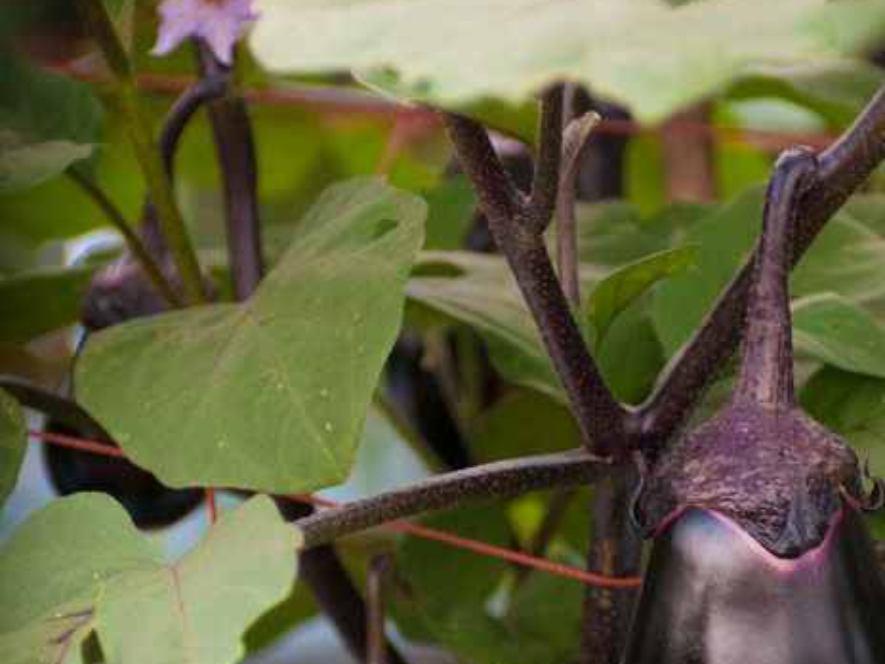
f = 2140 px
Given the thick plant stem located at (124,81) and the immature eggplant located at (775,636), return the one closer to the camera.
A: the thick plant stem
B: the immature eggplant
B
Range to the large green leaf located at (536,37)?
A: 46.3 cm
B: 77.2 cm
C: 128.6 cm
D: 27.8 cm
A
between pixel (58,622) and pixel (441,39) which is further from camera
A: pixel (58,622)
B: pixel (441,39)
A
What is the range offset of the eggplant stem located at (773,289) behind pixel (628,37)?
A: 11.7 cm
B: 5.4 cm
A
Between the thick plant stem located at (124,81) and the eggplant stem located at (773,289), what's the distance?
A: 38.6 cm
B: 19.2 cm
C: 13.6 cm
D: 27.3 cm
D
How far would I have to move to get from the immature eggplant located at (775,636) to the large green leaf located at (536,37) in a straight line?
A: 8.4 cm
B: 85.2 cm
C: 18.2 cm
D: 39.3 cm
C
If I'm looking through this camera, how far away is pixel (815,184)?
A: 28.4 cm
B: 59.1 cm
B
